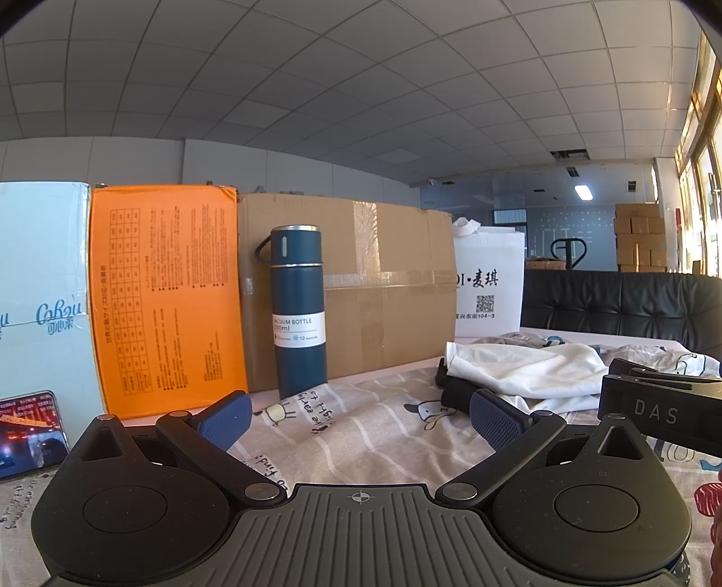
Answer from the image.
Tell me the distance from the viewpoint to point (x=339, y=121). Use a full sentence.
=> Point (x=339, y=121) lies at roughly 3.475 m from the camera.
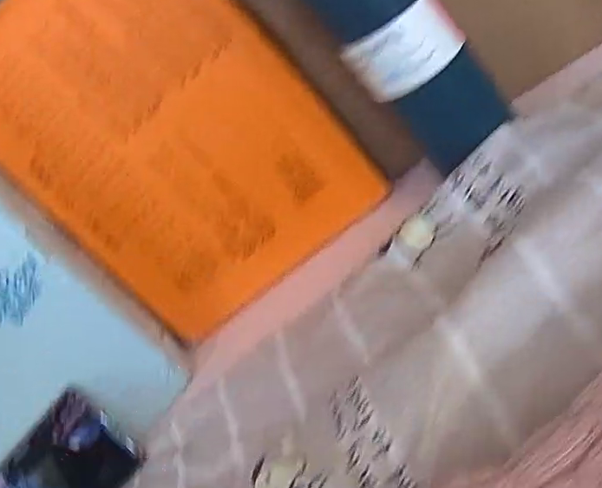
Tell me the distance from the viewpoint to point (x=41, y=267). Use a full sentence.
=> Point (x=41, y=267) lies at roughly 0.409 m from the camera.
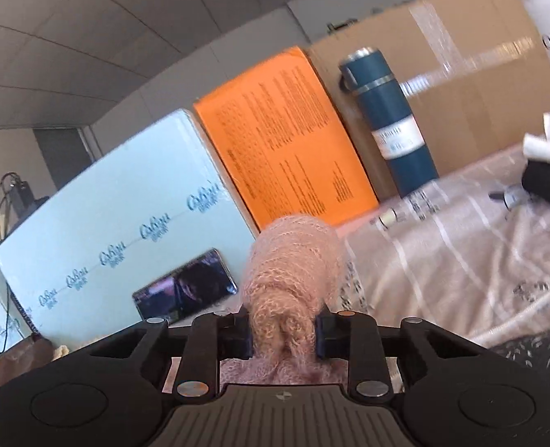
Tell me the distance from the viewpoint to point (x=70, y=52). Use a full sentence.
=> Point (x=70, y=52) lies at roughly 2.046 m from the camera.
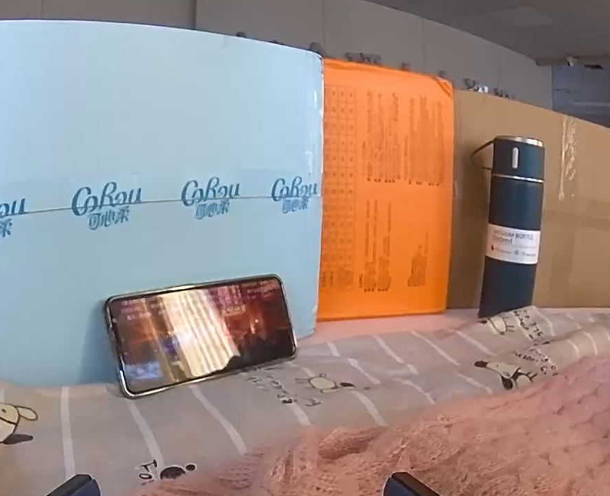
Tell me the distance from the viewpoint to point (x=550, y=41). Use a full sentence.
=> Point (x=550, y=41) lies at roughly 4.885 m from the camera.
